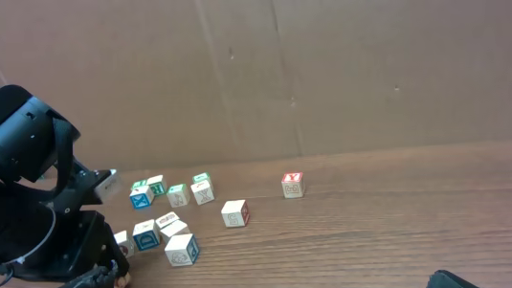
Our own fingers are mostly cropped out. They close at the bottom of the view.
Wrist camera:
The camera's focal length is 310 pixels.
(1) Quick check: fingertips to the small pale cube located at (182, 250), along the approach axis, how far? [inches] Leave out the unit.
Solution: 10
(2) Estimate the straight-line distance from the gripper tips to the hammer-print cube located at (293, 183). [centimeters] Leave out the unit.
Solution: 40
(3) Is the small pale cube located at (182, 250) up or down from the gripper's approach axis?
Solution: down
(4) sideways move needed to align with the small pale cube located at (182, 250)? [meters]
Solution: 0.12 to the left
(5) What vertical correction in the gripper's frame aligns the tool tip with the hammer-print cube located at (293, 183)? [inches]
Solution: 6 down
